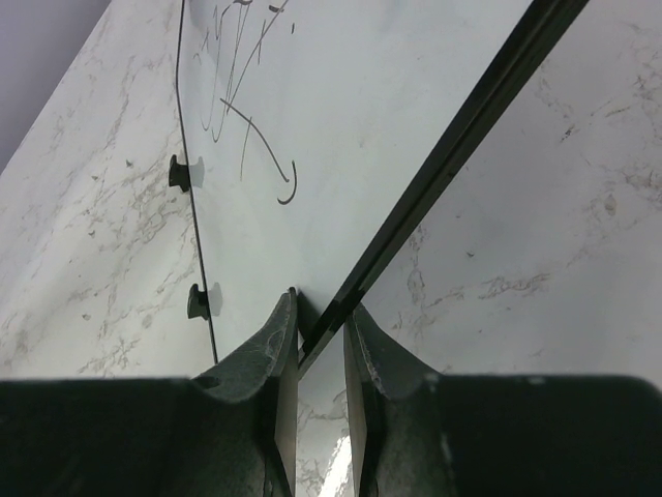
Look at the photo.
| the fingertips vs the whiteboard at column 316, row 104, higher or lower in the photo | lower |
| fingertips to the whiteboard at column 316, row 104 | 71 mm |
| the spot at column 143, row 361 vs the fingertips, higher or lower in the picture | lower |
